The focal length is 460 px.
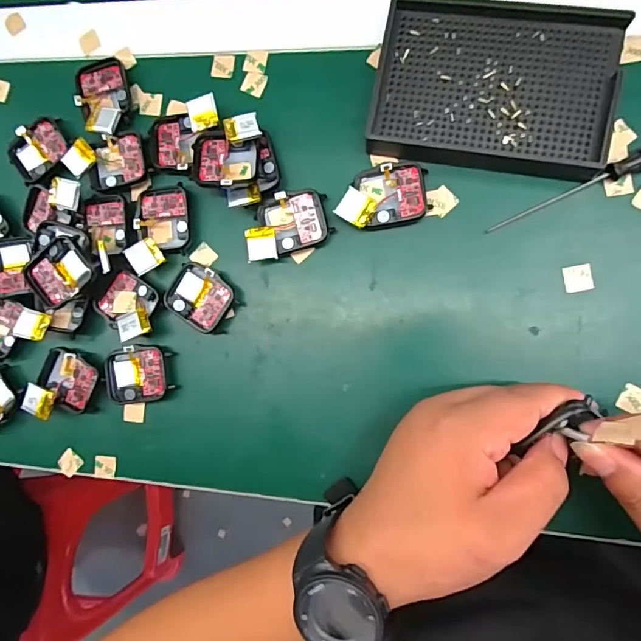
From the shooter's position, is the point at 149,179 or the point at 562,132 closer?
the point at 562,132

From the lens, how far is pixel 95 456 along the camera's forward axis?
320mm

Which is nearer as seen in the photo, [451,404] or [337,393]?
[451,404]

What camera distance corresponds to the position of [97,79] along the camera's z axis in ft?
1.054

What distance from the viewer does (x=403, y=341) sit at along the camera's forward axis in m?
0.292

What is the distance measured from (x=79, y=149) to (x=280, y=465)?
255 millimetres

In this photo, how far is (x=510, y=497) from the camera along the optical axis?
0.205 meters

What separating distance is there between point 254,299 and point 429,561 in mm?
185

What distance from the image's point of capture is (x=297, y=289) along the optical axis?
0.303 metres

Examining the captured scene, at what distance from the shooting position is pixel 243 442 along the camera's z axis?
30.1 cm

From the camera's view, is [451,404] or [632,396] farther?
[632,396]

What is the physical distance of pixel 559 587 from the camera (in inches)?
11.09

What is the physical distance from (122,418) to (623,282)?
0.333 meters

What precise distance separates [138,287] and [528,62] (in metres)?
0.283

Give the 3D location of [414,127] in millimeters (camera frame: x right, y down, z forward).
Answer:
(58, -118, 279)

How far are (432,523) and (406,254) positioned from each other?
0.521ft

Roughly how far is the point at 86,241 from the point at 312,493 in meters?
0.225

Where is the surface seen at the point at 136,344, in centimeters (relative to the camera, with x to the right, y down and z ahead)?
(-12.5, 1.6, 31.0)

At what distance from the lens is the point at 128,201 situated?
1.030 ft

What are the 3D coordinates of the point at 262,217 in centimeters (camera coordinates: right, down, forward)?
(-3.8, -6.8, 30.0)

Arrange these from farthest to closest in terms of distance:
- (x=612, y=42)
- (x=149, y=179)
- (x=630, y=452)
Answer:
(x=149, y=179), (x=612, y=42), (x=630, y=452)

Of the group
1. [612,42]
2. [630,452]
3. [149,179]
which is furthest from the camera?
[149,179]

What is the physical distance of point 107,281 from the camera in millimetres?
314
